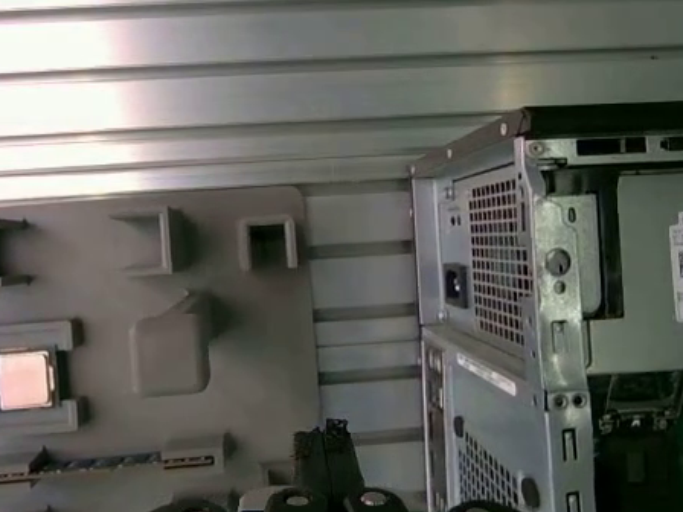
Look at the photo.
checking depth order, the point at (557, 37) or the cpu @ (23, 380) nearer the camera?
The cpu @ (23, 380) is nearer.
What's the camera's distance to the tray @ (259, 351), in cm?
I'd estimate 37.4 centimeters.
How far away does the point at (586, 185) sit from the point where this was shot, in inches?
Estimated at 8.9 inches.
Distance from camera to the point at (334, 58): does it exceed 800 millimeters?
No
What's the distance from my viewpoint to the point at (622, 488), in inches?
Close to 15.6 inches.
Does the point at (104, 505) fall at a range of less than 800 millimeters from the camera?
Yes
